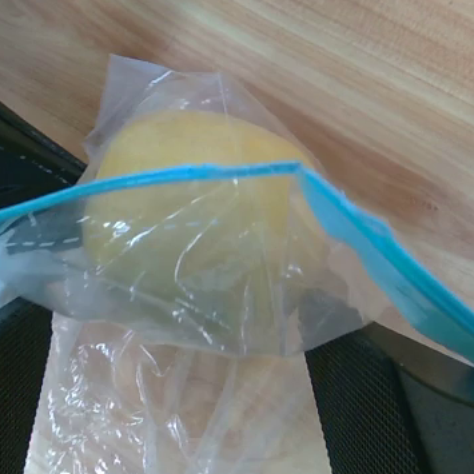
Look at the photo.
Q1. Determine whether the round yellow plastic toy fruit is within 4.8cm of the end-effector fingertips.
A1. yes

